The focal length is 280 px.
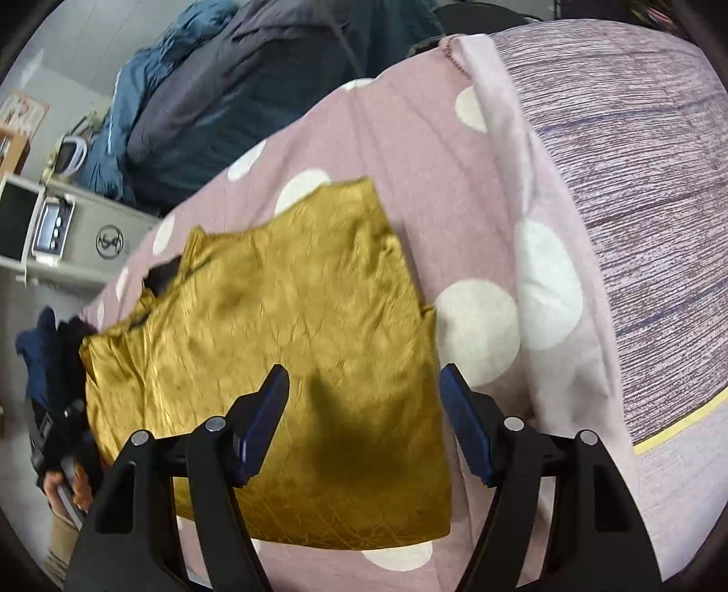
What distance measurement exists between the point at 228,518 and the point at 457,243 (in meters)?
0.179

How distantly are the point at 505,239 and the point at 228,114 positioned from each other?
2.619ft

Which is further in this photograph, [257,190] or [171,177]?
[171,177]

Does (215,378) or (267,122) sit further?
(267,122)

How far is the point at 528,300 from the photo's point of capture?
130 millimetres

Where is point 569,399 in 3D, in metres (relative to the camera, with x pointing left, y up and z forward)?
(-0.111, -0.055, 0.111)

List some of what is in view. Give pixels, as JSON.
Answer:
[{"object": "striped grey-lilac blanket", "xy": [637, 205]}]

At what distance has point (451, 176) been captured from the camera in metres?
0.180

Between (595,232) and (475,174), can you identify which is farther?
(475,174)

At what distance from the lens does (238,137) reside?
0.719 meters

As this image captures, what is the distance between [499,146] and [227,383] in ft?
0.815

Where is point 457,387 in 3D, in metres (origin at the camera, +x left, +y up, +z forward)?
(-0.036, -0.034, 0.097)

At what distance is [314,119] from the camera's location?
25.8cm

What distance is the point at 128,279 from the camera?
1.308 feet

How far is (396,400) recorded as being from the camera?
0.139m

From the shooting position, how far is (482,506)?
13.4 cm

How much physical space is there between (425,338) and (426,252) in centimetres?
6.4

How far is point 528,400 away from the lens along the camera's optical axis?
137 mm
